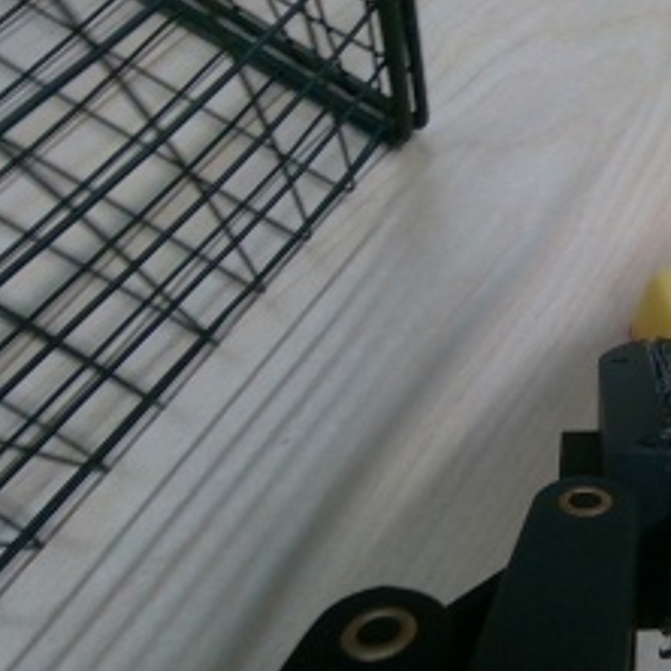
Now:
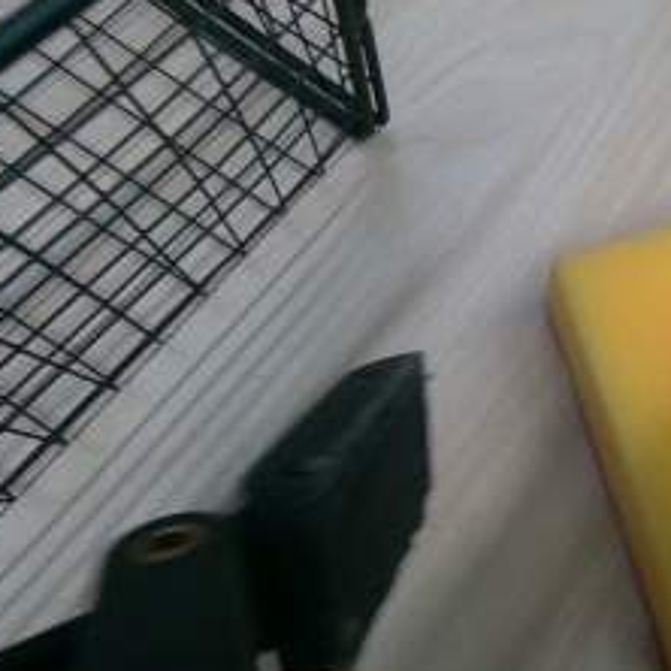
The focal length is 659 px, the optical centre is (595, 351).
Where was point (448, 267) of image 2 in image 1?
[510, 292]
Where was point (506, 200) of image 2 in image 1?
[571, 210]
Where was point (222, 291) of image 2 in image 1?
[234, 337]
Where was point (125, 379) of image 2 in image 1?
[116, 456]
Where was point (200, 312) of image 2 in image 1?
[209, 365]
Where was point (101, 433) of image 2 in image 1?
[87, 527]
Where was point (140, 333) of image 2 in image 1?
[134, 396]
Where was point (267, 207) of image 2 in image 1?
[286, 231]
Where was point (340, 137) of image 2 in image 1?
[370, 145]
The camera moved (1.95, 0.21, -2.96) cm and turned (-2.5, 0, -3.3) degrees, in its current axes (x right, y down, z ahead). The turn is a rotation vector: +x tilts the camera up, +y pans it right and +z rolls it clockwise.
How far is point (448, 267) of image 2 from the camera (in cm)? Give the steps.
Same point in image 1: (510, 292)
Lens distortion: small
Without the rotation = (510, 292) rotated by (2.5, 0, 3.3) degrees = (514, 258)
Disparity in x = 514 - 448 = 66 px
Pixels from centre = 514 - 595 = -81 px
Depth = (focal length * move right - pixels from centre * move ahead) / disparity = (659 * 1.95 - (-81) * (-2.96)) / 66 = (1285.05 - 239.76) / 66 = 1045.29 / 66 = 15.8 cm
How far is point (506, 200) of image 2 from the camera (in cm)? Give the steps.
Same point in image 1: (571, 210)
Lens distortion: small
Without the rotation = (571, 210) rotated by (2.5, 0, 3.3) degrees = (580, 178)
Disparity in x = 580 - 506 = 74 px
Pixels from centre = 580 - 595 = -15 px
Depth = (focal length * move right - pixels from centre * move ahead) / disparity = (659 * 1.95 - (-15) * (-2.96)) / 74 = (1285.05 - 44.4) / 74 = 1240.65 / 74 = 16.8 cm
